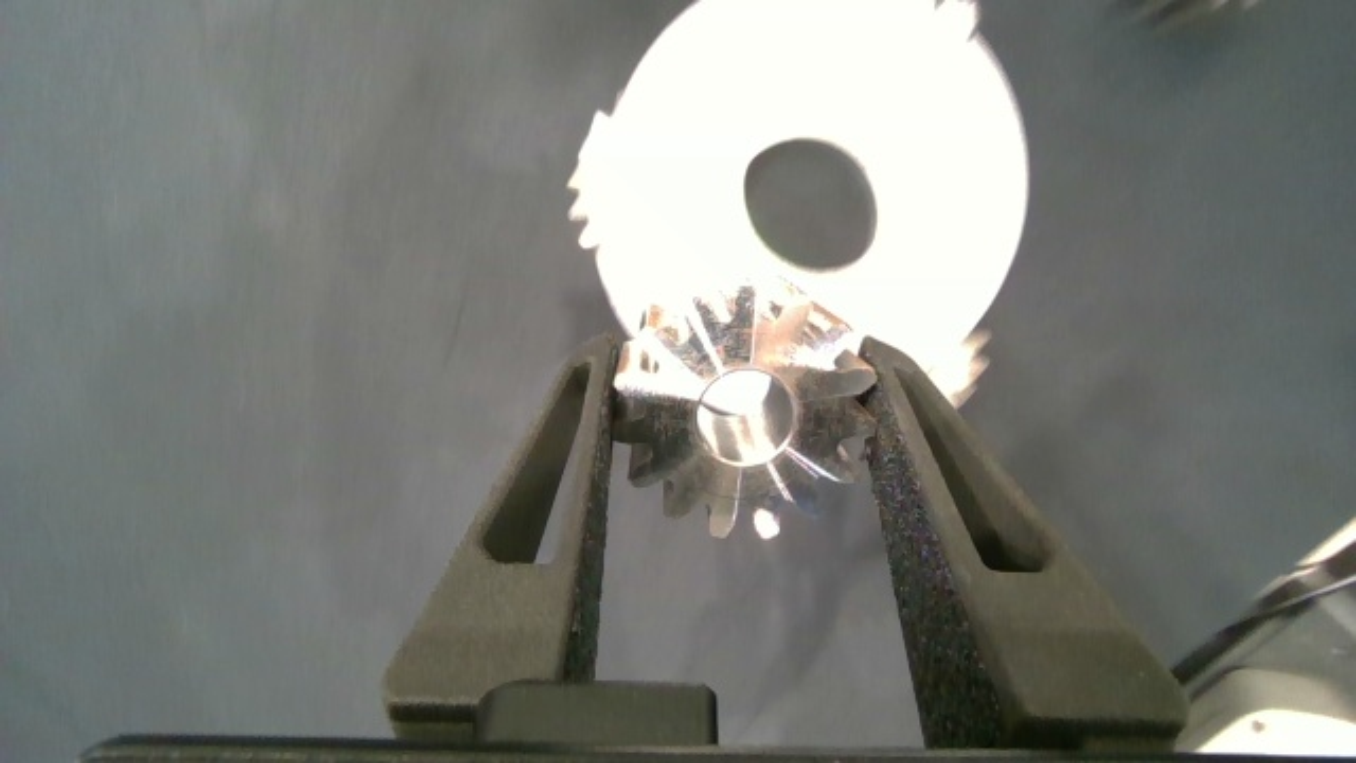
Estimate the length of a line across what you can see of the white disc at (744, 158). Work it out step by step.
True size ≈ 14.8 cm
Edges: (588, 140), (1026, 193)
Size in the image = √((1026 − 588)² + (193 − 140)²) = 441 px
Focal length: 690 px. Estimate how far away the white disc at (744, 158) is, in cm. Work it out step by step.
Depth = focal length × true size / size in the image = 690 × 14.8 / 441 = 23.2 cm
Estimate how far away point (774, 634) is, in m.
0.255
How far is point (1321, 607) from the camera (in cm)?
30.1
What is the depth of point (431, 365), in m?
0.230
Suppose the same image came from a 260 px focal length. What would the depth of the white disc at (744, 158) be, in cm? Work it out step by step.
Depth = focal length × true size / size in the image = 260 × 14.8 / 441 = 8.7 cm
